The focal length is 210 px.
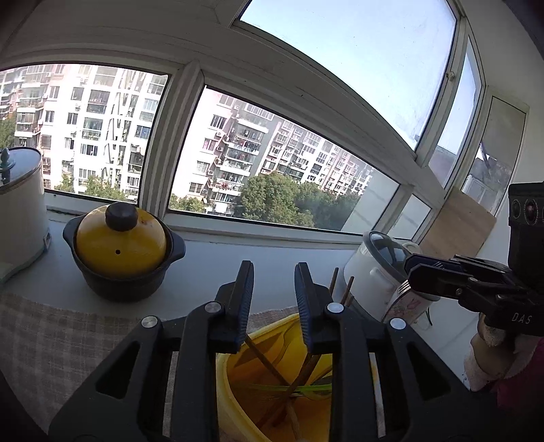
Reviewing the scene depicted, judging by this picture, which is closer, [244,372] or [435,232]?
[244,372]

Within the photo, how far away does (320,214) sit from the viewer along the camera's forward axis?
681mm

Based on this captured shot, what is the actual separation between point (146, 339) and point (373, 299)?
0.451 metres

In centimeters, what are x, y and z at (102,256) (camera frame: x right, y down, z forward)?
(-21.0, 5.1, 19.1)

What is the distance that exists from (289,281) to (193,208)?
27.9 cm

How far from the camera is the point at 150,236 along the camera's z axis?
258 millimetres

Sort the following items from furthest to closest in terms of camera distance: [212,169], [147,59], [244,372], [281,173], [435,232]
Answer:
[435,232] → [281,173] → [212,169] → [147,59] → [244,372]

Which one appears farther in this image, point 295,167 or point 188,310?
point 295,167

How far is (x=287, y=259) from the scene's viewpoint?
54.1 centimetres

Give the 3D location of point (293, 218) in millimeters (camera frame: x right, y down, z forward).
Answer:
(63, 12, 638)

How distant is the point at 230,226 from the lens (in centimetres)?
51.7

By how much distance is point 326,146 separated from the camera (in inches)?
21.01

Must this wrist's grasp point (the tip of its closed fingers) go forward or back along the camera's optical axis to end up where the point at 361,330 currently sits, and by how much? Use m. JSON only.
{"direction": "back", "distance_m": 0.066}

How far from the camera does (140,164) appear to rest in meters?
0.359

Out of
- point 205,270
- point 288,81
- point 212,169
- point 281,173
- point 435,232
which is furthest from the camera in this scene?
point 435,232

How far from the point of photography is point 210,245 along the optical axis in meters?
0.457

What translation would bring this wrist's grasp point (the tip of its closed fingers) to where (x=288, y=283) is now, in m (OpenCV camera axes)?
(0.036, 0.119, 0.320)

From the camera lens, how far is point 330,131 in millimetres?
457

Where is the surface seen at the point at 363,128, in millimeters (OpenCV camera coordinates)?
(228, -217, 459)

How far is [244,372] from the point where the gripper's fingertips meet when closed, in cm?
17.5

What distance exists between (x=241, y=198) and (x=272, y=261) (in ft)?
0.571

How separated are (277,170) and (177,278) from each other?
341mm

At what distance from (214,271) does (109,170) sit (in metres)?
0.308

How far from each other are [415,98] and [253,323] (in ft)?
2.957

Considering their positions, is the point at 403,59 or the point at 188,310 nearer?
the point at 188,310

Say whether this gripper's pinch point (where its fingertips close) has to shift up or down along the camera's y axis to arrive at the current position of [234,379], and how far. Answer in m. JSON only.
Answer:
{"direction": "down", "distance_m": 0.165}

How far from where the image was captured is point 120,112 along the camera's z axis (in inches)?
11.10
